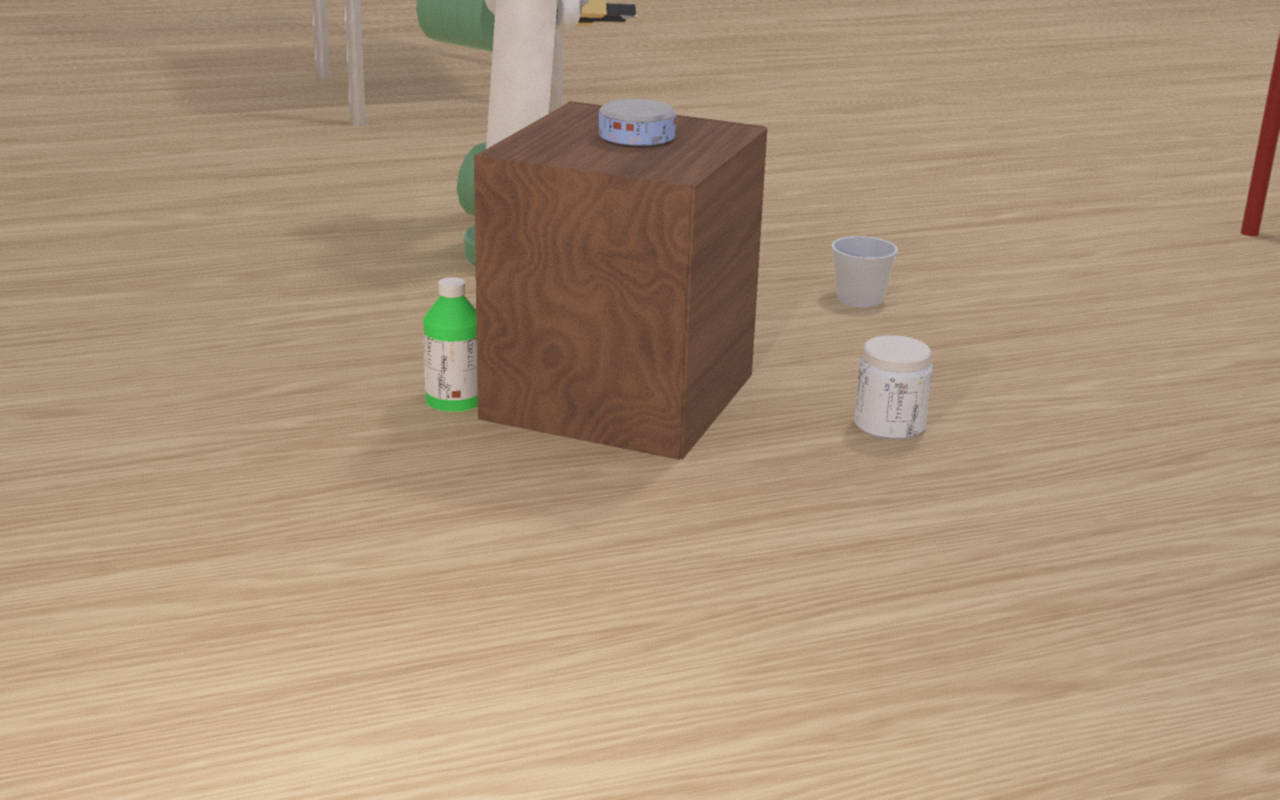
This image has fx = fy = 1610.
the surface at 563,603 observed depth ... 4.9 feet
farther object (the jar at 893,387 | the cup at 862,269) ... The cup
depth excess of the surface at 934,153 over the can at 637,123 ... 3.8 feet
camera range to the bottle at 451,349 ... 6.0 feet
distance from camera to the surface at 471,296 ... 7.2 feet
